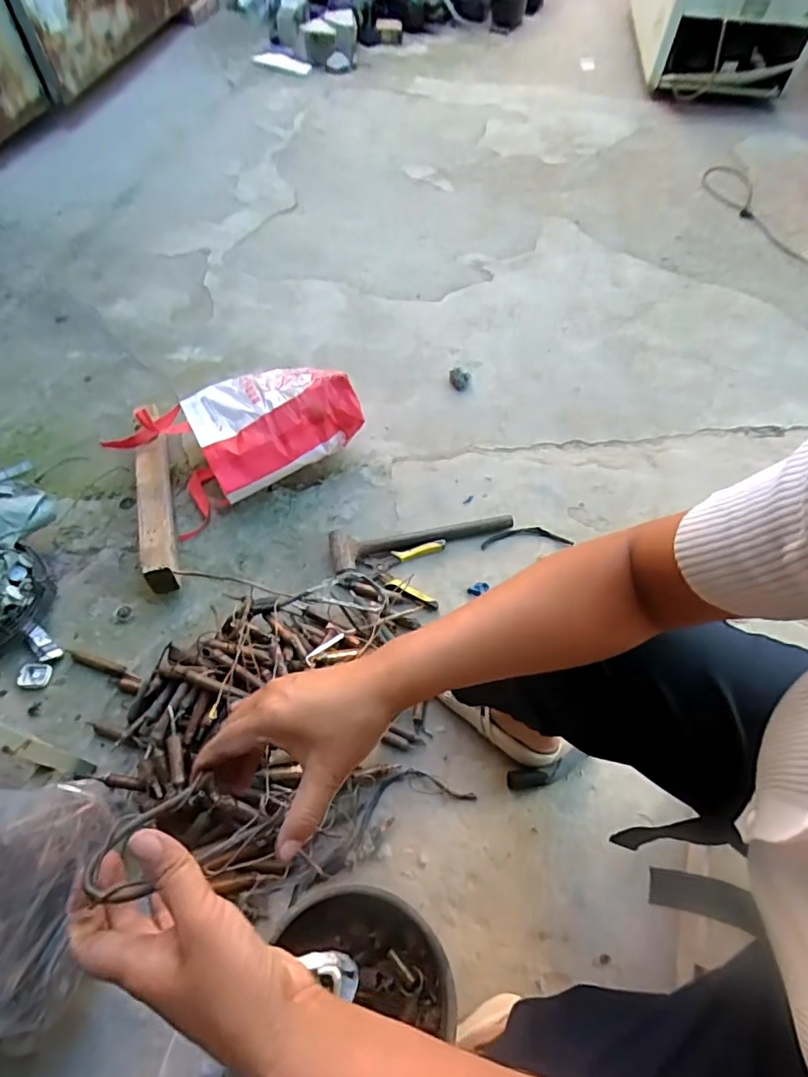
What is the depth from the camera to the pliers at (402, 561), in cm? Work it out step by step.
Edges: (434, 539), (434, 610)
True size across the view ≈ 13.5 cm
Size in the image = 610 - 539 = 71 px
Focal length ≈ 540 px
Distance = focal length * true size / size in the image = 540 * 13.5 / 71 = 102.7 cm
